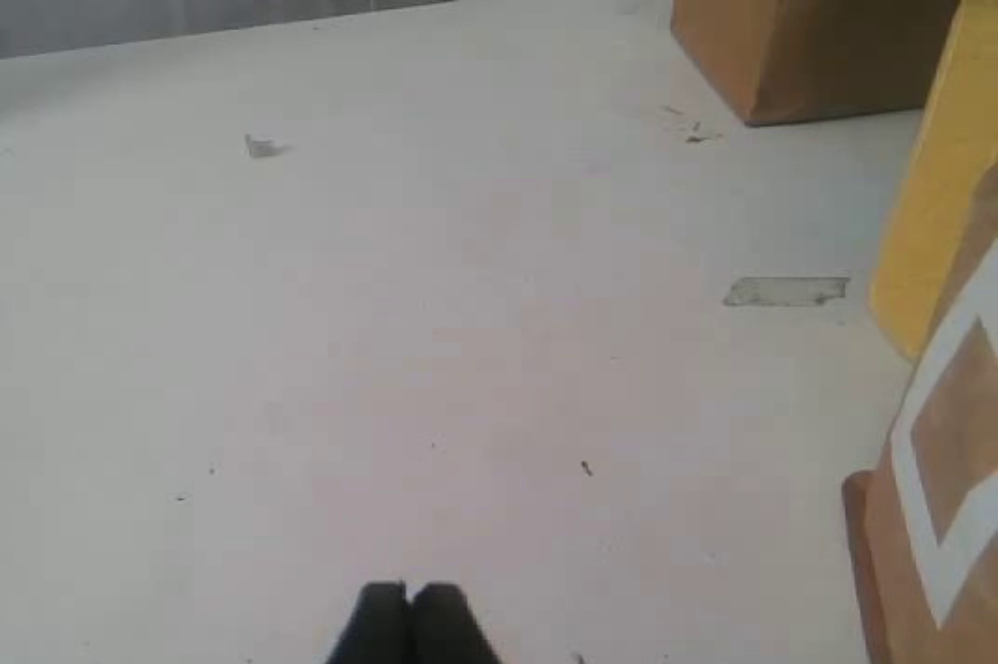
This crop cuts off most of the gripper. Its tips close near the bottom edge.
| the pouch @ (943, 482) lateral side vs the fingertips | right |
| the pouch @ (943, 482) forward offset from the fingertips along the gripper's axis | 4.3 in |
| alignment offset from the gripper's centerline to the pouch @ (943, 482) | 5.3 in right, then 1.1 in down |
